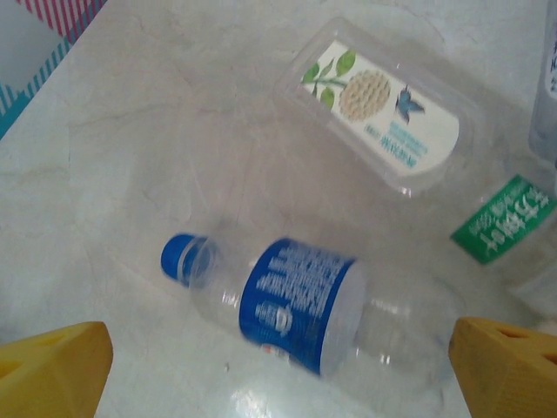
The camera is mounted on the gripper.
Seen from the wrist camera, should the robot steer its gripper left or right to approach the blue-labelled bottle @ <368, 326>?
right
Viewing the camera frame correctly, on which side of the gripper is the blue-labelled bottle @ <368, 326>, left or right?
right
